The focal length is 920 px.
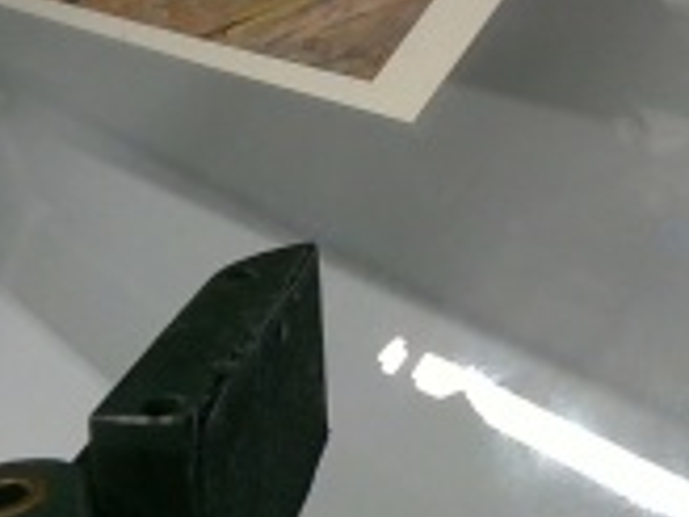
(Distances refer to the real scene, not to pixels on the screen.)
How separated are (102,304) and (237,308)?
0.592ft

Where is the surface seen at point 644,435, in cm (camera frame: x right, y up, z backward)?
(5.2, -3.1, -15.3)

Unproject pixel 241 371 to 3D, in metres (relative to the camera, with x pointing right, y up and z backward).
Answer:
(-0.008, -0.009, -0.079)

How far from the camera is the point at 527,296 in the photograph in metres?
0.182

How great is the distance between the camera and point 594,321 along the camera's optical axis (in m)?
0.170

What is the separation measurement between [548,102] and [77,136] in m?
0.168

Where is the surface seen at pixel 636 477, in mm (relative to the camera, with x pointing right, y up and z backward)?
(50, -38, -150)

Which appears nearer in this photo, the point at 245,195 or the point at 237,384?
the point at 237,384

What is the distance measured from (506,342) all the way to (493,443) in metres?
0.021

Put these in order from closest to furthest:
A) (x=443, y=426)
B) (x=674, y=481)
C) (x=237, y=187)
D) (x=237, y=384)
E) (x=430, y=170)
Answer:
(x=237, y=384)
(x=674, y=481)
(x=443, y=426)
(x=430, y=170)
(x=237, y=187)

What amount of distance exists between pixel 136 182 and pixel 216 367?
0.211 m

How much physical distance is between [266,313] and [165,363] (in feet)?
0.037

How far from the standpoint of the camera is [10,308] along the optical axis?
0.282 metres

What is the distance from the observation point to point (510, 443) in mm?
168

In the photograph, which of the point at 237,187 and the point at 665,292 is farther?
the point at 237,187

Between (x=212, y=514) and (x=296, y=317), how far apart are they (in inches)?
0.98

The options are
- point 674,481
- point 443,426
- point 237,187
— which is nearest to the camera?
point 674,481

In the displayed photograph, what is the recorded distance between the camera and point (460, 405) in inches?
7.02

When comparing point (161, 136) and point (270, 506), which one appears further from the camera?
point (161, 136)

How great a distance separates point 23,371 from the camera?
263mm

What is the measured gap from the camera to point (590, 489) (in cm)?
15.4

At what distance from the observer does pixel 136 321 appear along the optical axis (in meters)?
0.248

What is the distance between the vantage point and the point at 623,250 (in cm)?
17.4
